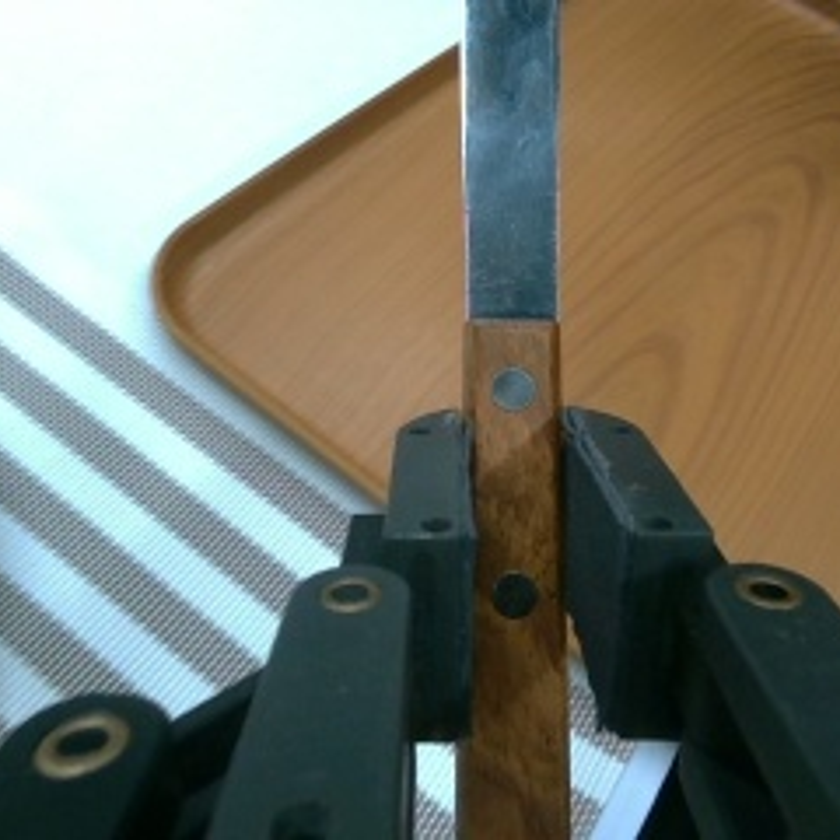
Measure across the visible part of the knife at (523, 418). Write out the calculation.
True span: about 1.1 cm
Edge pixels: (470, 418), (558, 418)
Span in the image = 558 - 470 = 88 px
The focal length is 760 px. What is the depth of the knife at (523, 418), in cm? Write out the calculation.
Distance = focal length * true span / span in the image = 760 * 1.1 / 88 = 9.5 cm
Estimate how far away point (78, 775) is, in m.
0.053
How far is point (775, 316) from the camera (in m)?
0.283
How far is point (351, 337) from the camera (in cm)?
24.7
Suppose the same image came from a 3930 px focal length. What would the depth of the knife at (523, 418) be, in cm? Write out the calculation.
Distance = focal length * true span / span in the image = 3930 * 1.1 / 88 = 49.1 cm
